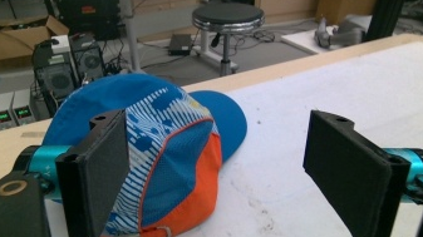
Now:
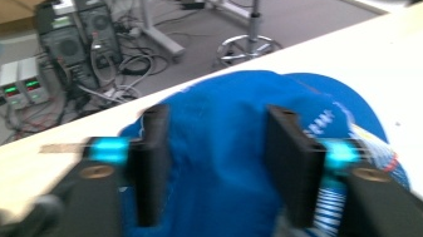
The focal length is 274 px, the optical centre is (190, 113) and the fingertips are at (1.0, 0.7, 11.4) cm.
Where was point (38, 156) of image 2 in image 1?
[20, 138]
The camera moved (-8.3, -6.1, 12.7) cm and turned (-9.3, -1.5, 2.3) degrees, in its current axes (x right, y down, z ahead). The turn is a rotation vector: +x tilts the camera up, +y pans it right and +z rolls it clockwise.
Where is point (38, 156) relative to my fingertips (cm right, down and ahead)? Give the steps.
In image 1: (20, 138)
Lens distortion: small
With the camera's turn undone = (20, 138) rotated by (9.3, 1.5, -2.3) degrees = (31, 100)
Disparity in y = 100 - 156 = -56 px
Pixels from centre = 100 - 113 = -13 px
Depth = (focal length · move down - pixels from centre · move ahead) / disparity = (274 · (-6.1) - (-13) · 12.7) / (-56) = (-1671.4 - (-165.1)) / (-56) = -1506.3 / (-56) = 26.9 cm
Right of the camera ≈ -15.2 cm
Down from the camera ≈ 4.2 cm
From the fingertips = (right, down, depth) - fingertips = (-15.2, 4.2, 26.9) - (1.0, 0.7, 11.4) = (-16.2, 3.5, 15.5) cm
Would closing now pinch that exact spot? no
